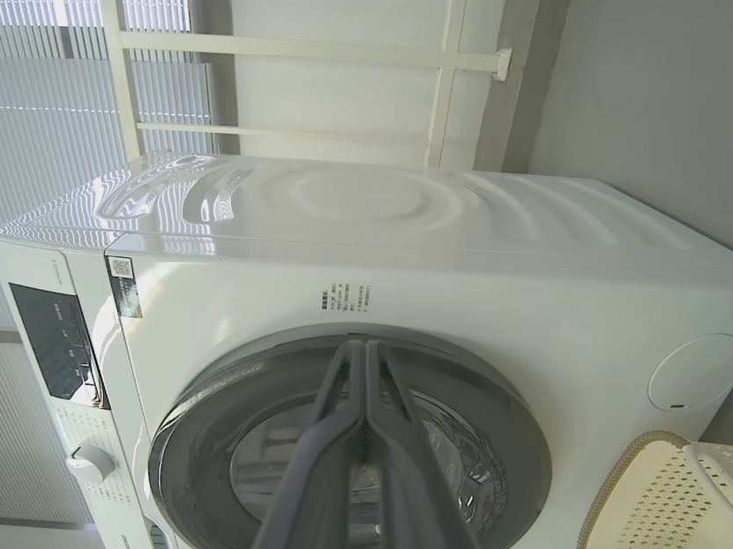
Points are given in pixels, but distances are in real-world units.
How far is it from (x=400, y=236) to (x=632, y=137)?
0.50 metres

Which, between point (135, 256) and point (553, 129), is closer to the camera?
point (135, 256)

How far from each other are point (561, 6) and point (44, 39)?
1.25 metres

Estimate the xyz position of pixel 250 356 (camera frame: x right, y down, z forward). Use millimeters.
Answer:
(-109, 77, 400)

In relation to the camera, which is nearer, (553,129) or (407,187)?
(407,187)

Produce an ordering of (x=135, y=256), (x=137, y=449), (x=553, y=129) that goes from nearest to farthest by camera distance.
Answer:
(x=135, y=256) < (x=137, y=449) < (x=553, y=129)

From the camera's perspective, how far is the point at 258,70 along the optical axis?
1048 mm

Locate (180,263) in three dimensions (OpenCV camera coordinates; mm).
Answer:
(-162, -9, 371)

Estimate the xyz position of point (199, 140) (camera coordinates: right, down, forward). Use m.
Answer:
(-0.433, -0.349, 1.112)

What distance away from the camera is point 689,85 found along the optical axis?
1.891 feet

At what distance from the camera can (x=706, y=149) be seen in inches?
21.57

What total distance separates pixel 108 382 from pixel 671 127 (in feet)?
2.57

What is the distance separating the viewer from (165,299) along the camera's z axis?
38.7 centimetres

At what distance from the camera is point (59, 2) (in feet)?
3.36

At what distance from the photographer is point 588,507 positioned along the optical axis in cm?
58.5

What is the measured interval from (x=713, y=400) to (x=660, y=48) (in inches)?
19.36

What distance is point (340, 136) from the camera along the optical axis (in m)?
1.12

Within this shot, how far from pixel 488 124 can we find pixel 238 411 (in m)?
0.93

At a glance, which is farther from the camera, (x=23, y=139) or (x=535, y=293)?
(x=23, y=139)

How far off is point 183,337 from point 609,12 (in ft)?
2.83

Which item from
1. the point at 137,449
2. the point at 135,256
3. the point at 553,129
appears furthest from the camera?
the point at 553,129

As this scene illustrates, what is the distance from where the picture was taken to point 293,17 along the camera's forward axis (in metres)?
1.01

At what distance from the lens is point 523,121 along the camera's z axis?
1048mm
